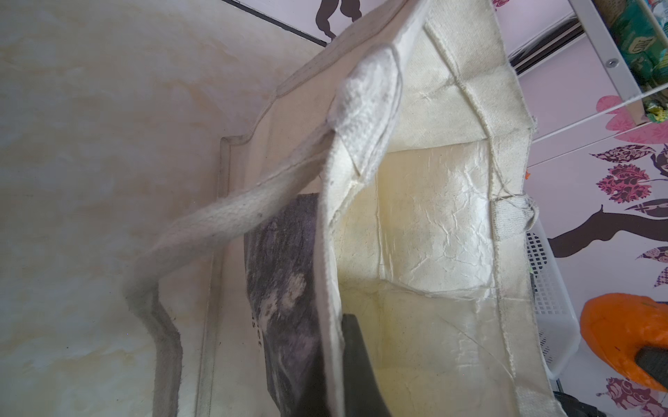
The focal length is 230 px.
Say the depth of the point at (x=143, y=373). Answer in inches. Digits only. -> 8.8
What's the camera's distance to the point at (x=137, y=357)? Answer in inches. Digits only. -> 8.8
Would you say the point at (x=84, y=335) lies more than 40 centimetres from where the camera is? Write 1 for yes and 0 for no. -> 0
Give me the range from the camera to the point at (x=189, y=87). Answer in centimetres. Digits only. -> 32.8
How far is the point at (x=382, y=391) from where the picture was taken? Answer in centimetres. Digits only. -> 24.7
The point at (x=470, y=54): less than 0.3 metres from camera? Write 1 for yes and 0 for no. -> 1
